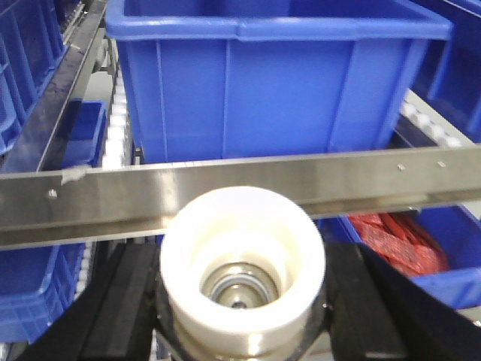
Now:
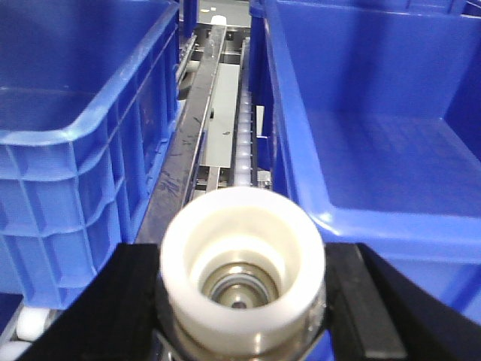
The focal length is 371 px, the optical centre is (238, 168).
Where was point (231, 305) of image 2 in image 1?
moved
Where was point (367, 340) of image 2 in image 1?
on the gripper
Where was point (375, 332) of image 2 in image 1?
on the gripper
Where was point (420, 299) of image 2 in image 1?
on the gripper
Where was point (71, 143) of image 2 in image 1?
out of view
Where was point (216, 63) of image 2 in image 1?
[98, 19]
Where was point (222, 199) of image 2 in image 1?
moved
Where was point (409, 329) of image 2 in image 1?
on the gripper
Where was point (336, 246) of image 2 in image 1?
on the gripper
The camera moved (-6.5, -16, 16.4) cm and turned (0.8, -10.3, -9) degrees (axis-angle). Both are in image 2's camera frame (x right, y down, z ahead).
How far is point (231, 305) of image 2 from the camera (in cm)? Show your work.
Same point in image 1: it moved, so can't triangulate
Estimated depth ≈ 9.5 cm
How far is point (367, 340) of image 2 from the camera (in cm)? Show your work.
Same point in image 1: it moves with the camera, so can't triangulate
Estimated depth ≈ 7.5 cm
